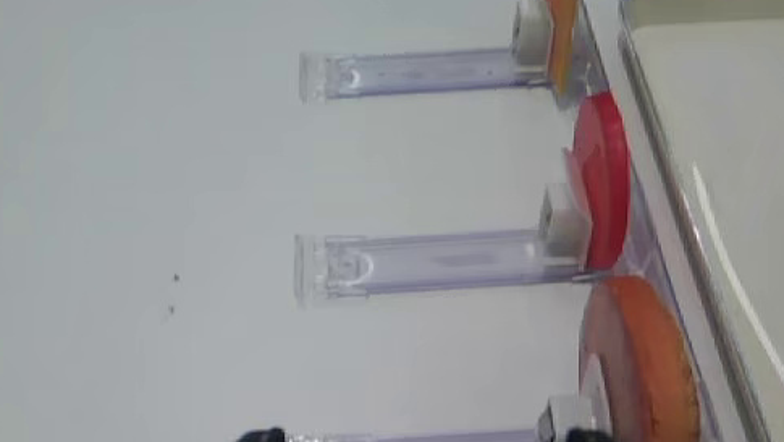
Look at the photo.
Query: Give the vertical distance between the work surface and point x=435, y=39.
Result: 0.0 inches
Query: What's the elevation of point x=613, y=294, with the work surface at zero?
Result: 3.5 inches
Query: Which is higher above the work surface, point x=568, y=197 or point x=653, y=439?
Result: point x=653, y=439
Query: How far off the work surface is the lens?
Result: 12.8 inches
